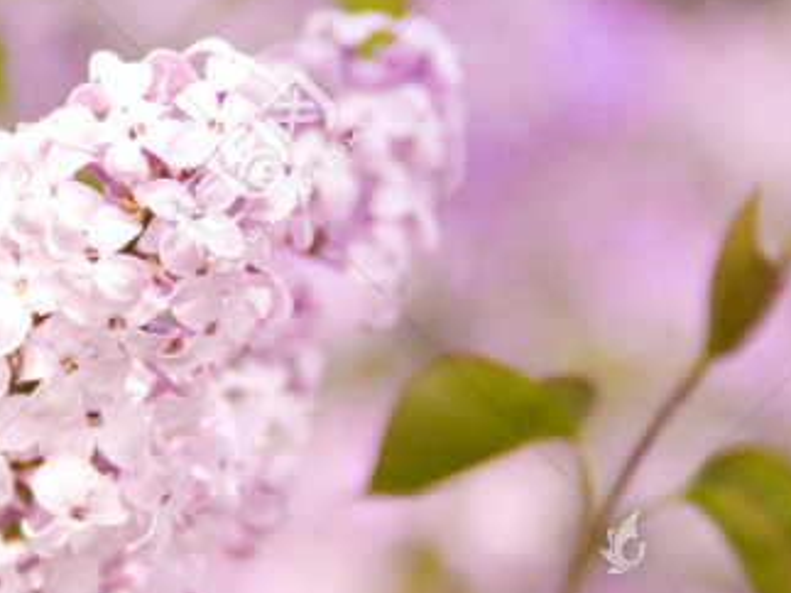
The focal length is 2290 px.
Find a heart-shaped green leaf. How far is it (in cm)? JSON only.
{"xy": [464, 422], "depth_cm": 35.5}
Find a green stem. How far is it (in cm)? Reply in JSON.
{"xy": [591, 550], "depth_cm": 36.4}
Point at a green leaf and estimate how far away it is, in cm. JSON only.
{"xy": [772, 532], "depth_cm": 35.4}
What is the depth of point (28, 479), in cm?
29.3
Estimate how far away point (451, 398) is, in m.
0.353
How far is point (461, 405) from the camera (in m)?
0.353
